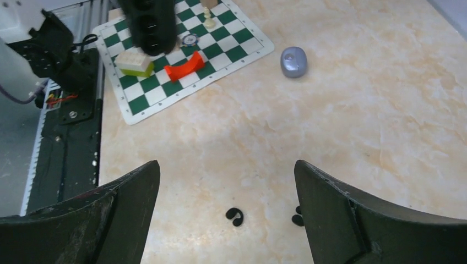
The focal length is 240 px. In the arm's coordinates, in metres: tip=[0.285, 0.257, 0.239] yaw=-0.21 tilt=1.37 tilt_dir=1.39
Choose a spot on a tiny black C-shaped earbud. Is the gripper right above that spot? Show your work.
Tiny black C-shaped earbud: at (234, 211)
Going straight down, the gripper lands at: (245, 221)
Gap right in the picture ≈ -0.015 m
Gap up in the picture ≈ 0.014 m
Picture right, in the arm's axes = (cos(yaw), sin(yaw)) = (cos(-0.21), sin(-0.21)) = (0.978, -0.208)
Picture up, in the arm's axes = (-sin(yaw), cos(yaw)) = (0.208, 0.978)
Move = gap right × picture right + gap up × picture up = -0.015 × (0.978, -0.208) + 0.014 × (0.208, 0.978) = (-0.012, 0.017) m
Goal = tip + move = (0.285, 0.257) + (-0.012, 0.017) = (0.273, 0.274) m
Length of the move = √((-0.012)² + 0.017²) = 0.021 m
Lined up (within 0.02 m)? 0.021 ≥ 0.02, so no
